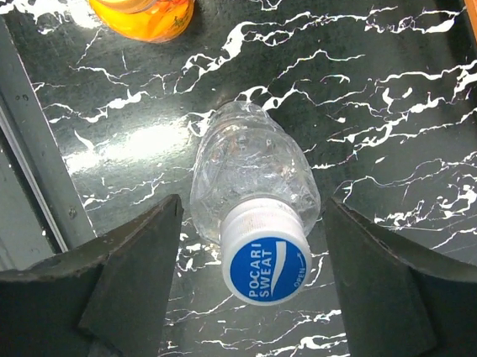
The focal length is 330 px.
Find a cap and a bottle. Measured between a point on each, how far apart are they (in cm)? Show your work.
Cap: at (266, 259), depth ~ 10.5 cm
Bottle: at (255, 196), depth ~ 12.2 cm
Difference across the image ~ 1.8 cm
Depth difference = 12.2 - 10.5 = 1.7 cm
Total distance = sqrt(difference across the image**2 + depth difference**2) = sqrt(1.8**2 + 1.7**2) = 2.5 cm
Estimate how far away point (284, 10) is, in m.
0.279
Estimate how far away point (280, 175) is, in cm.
13.5
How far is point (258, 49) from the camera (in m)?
0.286
